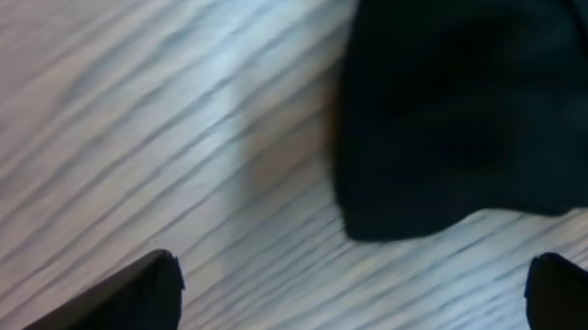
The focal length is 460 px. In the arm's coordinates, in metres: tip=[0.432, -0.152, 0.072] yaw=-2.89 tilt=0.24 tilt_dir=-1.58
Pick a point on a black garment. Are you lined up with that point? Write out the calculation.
Black garment: pixel (543, 24)
Going straight down, the gripper lands at: (340, 165)
Gap right in the image ≈ 0.069 m
Gap up in the image ≈ 0.051 m
Image right, in the arm's axes = (cos(yaw), sin(yaw)) = (cos(-2.89), sin(-2.89)) = (-0.969, -0.249)
Image up, in the arm's axes = (-sin(yaw), cos(yaw)) = (0.249, -0.969)
Move = gap right × image right + gap up × image up = 0.069 × (-0.969, -0.249) + 0.051 × (0.249, -0.969) = (-0.054, -0.067) m
Target = tip + move = (0.432, -0.152) + (-0.054, -0.067) = (0.378, -0.219) m
Length of the move = √((-0.054)² + (-0.067)²) = 0.086 m
Lined up (within 0.02 m)? 0.086 ≥ 0.02, so no
